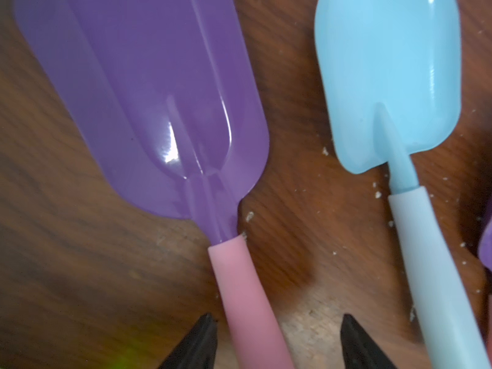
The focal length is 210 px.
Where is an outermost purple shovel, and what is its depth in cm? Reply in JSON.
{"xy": [158, 105], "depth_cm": 9.0}
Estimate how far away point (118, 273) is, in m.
0.098
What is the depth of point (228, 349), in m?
0.109
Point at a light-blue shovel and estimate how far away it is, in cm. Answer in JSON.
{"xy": [389, 80], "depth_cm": 10.8}
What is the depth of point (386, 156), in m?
0.110
